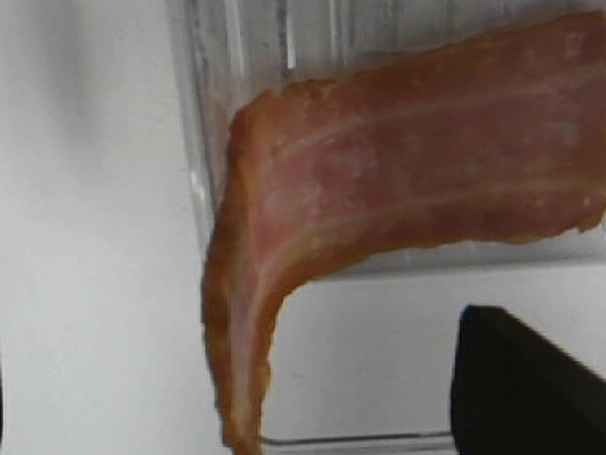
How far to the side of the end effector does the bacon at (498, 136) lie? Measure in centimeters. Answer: 5.7 cm to the right.
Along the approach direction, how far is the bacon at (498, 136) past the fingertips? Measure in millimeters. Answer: 50 mm.
